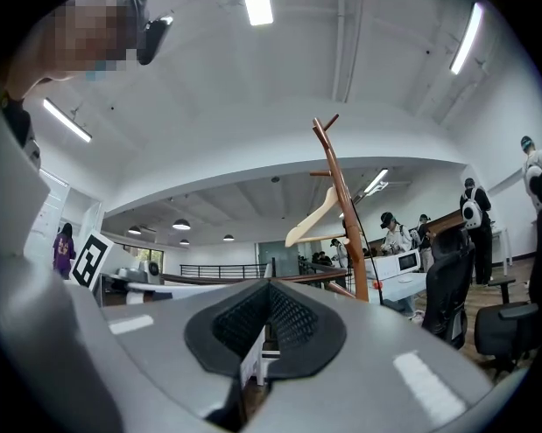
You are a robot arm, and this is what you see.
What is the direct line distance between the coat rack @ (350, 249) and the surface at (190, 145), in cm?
251 cm
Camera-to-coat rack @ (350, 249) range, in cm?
28 cm
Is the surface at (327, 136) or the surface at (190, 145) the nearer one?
the surface at (327, 136)
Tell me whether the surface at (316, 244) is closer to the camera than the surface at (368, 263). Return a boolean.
false
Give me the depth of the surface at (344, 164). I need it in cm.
139 cm
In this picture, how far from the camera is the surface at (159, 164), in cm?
184 cm
